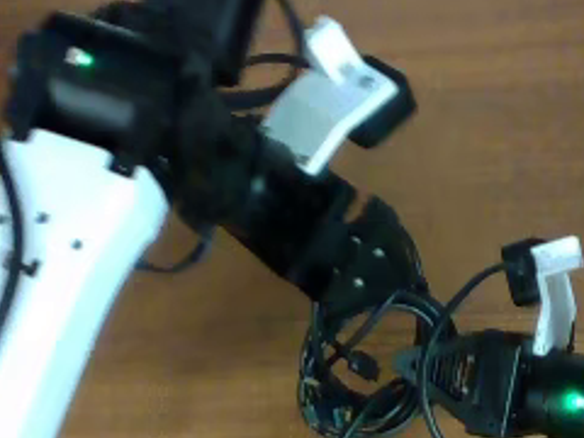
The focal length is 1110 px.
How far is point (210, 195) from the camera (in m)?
0.58
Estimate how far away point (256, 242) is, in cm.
63.1
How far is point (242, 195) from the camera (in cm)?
59.0
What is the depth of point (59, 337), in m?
0.46
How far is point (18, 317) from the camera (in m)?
0.45
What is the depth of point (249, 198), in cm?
59.3
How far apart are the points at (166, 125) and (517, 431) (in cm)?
33.1
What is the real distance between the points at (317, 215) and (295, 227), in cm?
1.6
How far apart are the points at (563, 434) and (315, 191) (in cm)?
22.6
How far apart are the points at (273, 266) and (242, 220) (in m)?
0.03
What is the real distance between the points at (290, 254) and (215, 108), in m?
0.12
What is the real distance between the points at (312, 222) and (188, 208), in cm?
6.8
